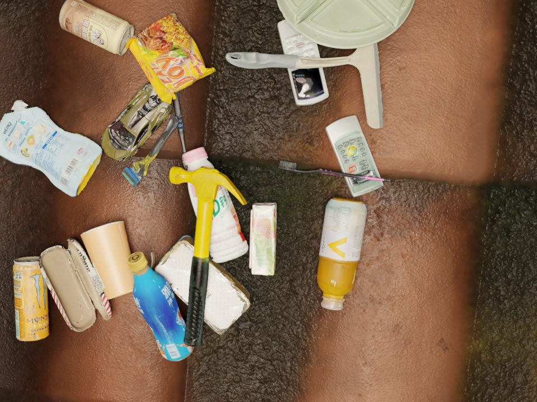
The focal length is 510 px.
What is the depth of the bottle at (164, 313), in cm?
86.8
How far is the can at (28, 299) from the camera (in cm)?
93.4
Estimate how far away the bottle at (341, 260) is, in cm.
87.3
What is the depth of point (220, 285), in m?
0.873
